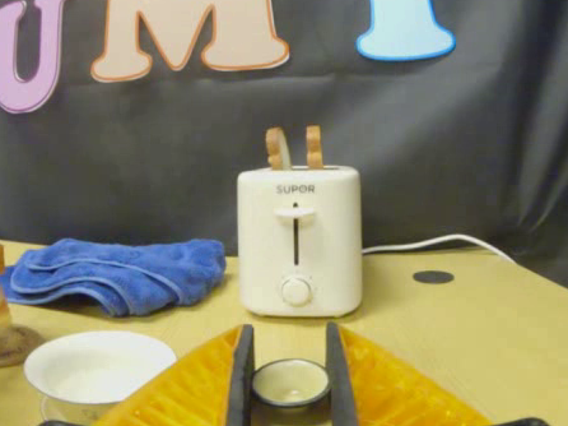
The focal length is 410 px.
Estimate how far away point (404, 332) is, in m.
0.380
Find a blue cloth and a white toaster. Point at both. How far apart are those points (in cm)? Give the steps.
Blue cloth: pixel (136, 279), depth ≈ 43.1 cm
White toaster: pixel (296, 203), depth ≈ 41.9 cm
Gap in the image plane ≈ 21.3 cm
Depth gap = 43.1 - 41.9 = 1.2 cm
Distance = √(gap in the image plane² + depth gap²) = √(21.3² + 1.2²) = 21.3 cm
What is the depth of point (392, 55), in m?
0.713
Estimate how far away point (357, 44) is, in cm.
73.0
